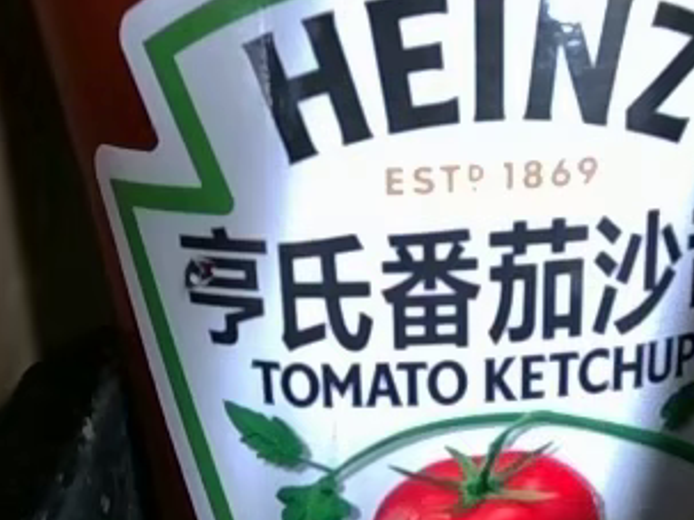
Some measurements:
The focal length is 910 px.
At what distance from the camera does pixel (287,79) appear? No need to be exact.
Pixel (287,79) sits about 63 millimetres away.
How far from the camera would you say pixel (360,49) is? No need to be exact.
The camera is 62 millimetres from pixel (360,49).
How far away does pixel (633,436) sit from the point where this was shot? No need to be exact.
That's 73 millimetres.
Find the depth of pixel (514,273). No need to be exact.
The camera is 67 millimetres from pixel (514,273).
From where this photo was taken, how far away is pixel (207,507)? No need to be exact.
The depth is 76 millimetres.
Measure how far pixel (287,79) and pixel (514,273) are from each other. No need to be exact.
About 22 millimetres, straight-line.
what depth is pixel (399,372) at
No need to be exact.
Maybe 69 millimetres.
